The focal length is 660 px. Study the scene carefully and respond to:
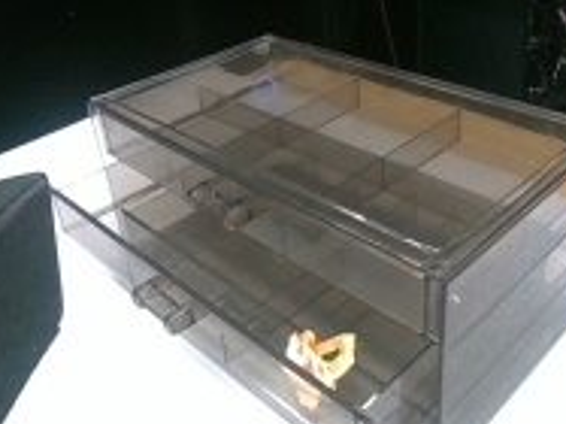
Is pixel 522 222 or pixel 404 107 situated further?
pixel 404 107

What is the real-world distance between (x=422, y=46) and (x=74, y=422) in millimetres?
1458

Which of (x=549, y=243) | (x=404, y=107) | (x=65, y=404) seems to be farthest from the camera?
(x=404, y=107)

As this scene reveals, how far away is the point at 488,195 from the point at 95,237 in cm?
19.3

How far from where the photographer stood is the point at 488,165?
30.6 centimetres

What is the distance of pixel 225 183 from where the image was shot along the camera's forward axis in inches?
11.50

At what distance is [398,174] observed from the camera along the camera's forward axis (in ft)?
0.995

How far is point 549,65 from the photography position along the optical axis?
6.002 feet

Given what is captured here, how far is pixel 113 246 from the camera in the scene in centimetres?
32.1

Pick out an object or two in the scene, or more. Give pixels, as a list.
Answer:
- smoky see-through drawer box (355,171)

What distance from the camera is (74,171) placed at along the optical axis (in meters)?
0.515

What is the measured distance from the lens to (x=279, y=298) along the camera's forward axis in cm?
32.4

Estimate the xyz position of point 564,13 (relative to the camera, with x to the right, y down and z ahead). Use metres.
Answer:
(0.812, -0.572, 1.849)

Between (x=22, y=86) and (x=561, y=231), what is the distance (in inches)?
41.84

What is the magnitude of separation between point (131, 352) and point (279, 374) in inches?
4.86

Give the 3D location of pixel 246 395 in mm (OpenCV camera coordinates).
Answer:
(-17, 86, 319)

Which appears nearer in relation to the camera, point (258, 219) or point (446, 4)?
point (258, 219)

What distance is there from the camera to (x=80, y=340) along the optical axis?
0.358 meters
